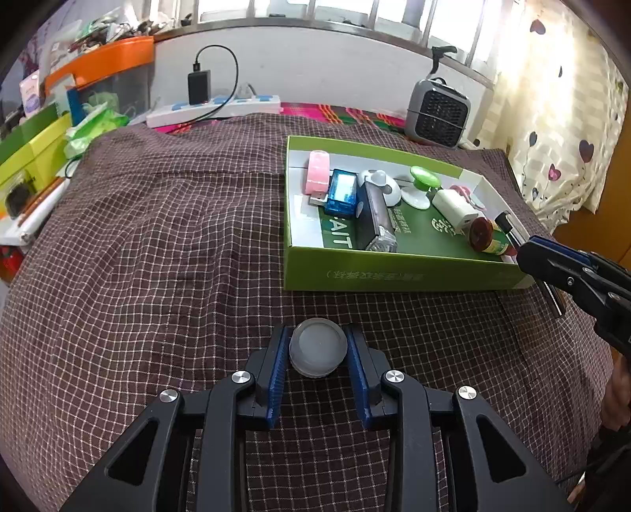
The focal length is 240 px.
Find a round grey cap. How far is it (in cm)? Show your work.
Pixel: (318, 349)
Endpoints: (292, 336), (342, 361)
Apparent span = sqrt((342 - 292)^2 + (361 - 336)^2) = 56 px
Physical span ≈ 2.6 cm
Distance from the camera = focal length * physical span / apparent span = 240 * 2.6 / 56 = 11.1 cm
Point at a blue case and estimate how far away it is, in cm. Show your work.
Pixel: (342, 191)
Endpoints: (328, 191), (356, 195)
Apparent span = sqrt((356 - 328)^2 + (195 - 191)^2) = 28 px
Physical span ≈ 2.1 cm
Distance from the camera = focal length * physical span / apparent span = 240 * 2.1 / 28 = 18.0 cm
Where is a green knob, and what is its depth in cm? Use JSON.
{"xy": [424, 177], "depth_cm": 19.3}
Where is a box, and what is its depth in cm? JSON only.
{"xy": [394, 272], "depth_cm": 12.7}
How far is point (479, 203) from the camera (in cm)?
21.0
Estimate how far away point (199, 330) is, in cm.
11.9
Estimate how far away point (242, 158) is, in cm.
22.2
